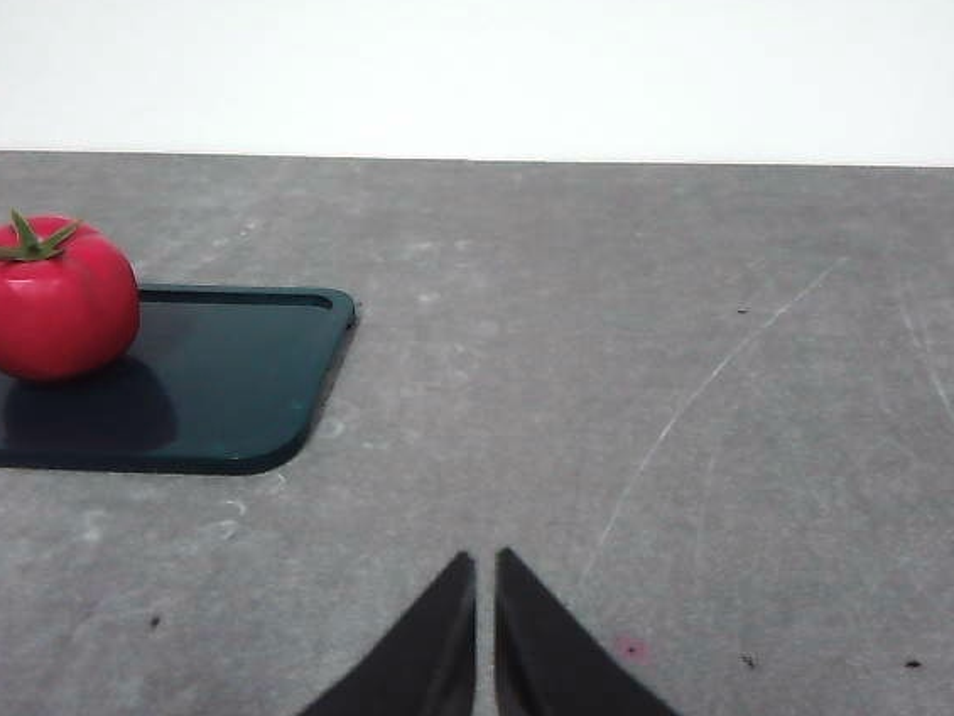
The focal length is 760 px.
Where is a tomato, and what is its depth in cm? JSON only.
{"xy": [46, 292], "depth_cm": 33.6}
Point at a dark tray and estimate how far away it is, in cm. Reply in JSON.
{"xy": [218, 387], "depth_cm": 36.9}
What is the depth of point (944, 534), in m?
0.29
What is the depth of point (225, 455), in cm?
32.0
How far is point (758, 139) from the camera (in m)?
0.67
